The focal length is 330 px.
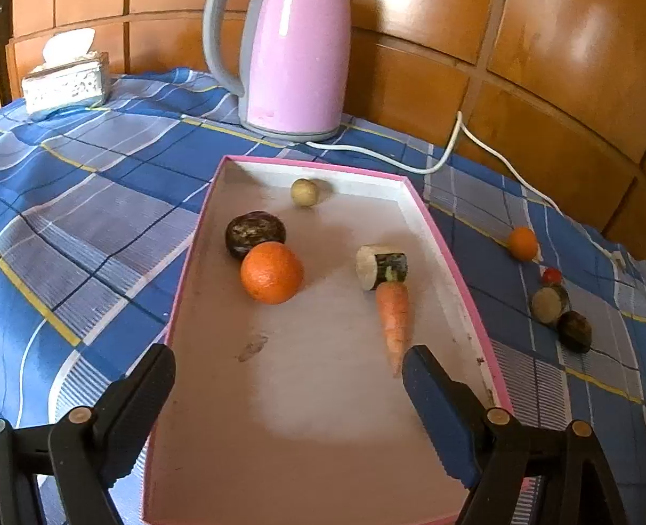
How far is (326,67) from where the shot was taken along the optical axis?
35.4 cm

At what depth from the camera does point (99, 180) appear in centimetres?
28.7

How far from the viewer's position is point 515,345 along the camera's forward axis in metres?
0.241

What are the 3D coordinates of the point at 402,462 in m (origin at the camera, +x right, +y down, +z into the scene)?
(0.046, 0.109, 0.152)

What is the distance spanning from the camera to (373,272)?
0.221 m

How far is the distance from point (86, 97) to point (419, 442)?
691 mm

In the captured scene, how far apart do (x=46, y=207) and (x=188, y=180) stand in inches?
6.24

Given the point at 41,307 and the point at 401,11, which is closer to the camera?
the point at 41,307

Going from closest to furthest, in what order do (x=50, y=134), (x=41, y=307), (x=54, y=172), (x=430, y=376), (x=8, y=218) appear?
1. (x=430, y=376)
2. (x=41, y=307)
3. (x=8, y=218)
4. (x=54, y=172)
5. (x=50, y=134)

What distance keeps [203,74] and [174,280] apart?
1.840 feet

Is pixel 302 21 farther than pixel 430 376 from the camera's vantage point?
Yes

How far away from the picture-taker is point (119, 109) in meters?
0.437

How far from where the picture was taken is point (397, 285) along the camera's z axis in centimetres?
21.0

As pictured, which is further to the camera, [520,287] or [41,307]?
[520,287]

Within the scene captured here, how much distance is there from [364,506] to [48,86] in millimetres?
718

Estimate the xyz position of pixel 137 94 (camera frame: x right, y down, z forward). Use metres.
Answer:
(-0.351, -0.328, 0.496)

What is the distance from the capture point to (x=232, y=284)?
8.62 inches

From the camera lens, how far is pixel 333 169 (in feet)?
1.036

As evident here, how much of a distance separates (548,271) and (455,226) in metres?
0.126

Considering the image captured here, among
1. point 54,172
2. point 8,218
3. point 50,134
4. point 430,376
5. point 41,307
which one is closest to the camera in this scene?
point 430,376

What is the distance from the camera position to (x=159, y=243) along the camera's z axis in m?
0.237

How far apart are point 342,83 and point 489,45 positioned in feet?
0.902

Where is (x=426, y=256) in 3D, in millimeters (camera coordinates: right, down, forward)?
(90, -5, 273)
